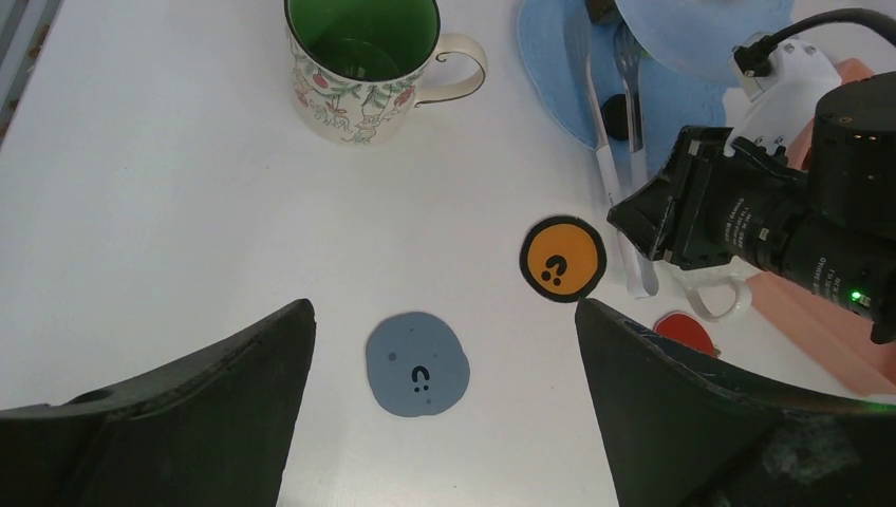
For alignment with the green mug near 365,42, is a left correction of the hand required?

Yep.

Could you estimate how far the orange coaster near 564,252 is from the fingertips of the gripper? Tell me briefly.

About 30.1 cm straight-line.

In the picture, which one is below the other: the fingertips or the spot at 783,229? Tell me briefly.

In the picture, the fingertips are below the spot at 783,229.

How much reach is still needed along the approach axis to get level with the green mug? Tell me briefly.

About 30.4 cm.

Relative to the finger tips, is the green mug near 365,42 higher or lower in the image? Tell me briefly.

The green mug near 365,42 is higher in the image.

